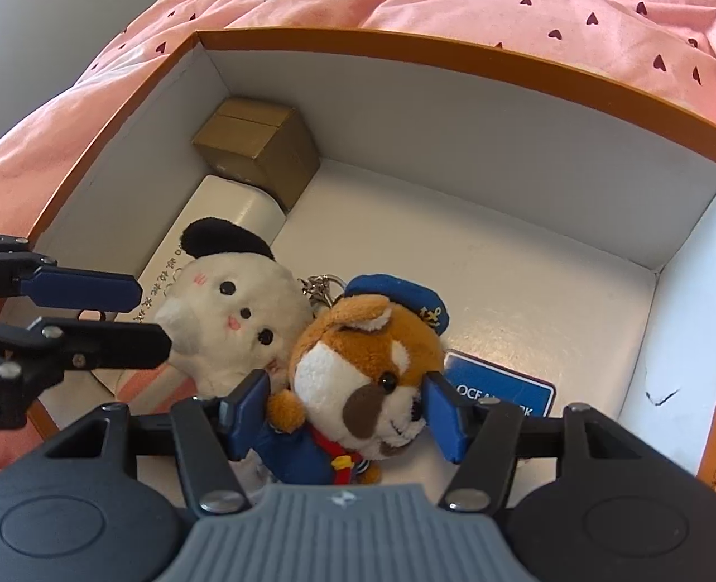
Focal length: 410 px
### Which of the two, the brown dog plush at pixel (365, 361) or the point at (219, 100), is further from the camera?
Farther: the point at (219, 100)

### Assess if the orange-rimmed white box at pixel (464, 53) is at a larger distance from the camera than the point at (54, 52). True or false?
false

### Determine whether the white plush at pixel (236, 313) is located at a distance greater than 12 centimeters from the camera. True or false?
true

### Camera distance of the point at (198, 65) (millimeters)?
224 millimeters or so.

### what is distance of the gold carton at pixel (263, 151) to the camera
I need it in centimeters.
Estimated at 22.9 centimeters.

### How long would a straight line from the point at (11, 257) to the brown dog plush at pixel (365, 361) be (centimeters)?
They're about 16.3 centimeters apart.

